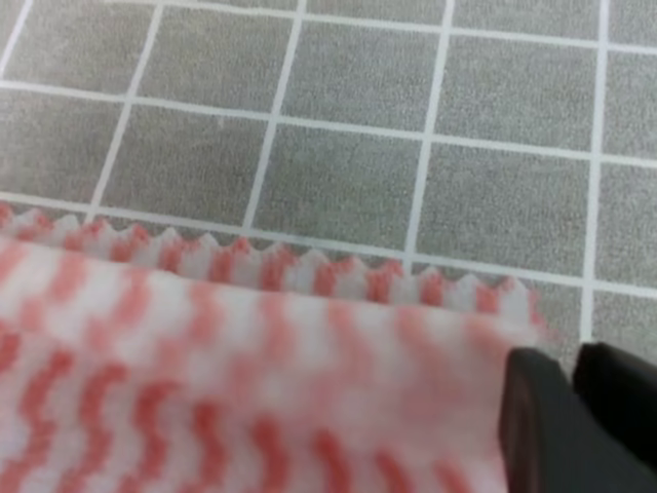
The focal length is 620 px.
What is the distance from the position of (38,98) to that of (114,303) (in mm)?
87

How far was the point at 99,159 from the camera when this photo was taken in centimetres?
19.7

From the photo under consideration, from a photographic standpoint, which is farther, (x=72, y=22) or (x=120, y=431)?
(x=72, y=22)

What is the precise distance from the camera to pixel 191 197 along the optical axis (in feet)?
0.62

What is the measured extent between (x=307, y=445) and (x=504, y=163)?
0.10m

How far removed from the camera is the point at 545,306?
17.0 centimetres

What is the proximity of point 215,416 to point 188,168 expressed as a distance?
7.8cm

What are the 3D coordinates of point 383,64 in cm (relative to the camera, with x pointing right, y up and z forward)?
(2.1, 6.5, 20.2)

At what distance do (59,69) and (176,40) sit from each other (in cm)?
4.0

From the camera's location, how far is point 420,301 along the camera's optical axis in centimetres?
17.0

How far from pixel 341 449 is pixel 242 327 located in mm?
38

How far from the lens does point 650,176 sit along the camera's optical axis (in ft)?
0.60

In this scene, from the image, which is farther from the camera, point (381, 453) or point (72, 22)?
point (72, 22)

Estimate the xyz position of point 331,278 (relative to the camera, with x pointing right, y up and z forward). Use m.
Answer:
(0.004, -0.004, 0.174)

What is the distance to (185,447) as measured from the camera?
6.07 inches

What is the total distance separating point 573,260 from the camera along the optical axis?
0.572 ft

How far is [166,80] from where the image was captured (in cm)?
20.6

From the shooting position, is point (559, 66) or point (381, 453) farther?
point (559, 66)

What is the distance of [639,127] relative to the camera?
18.7 cm

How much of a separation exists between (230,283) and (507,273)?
0.08 m

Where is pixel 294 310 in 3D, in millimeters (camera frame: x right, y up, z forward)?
(-6, -12, 158)
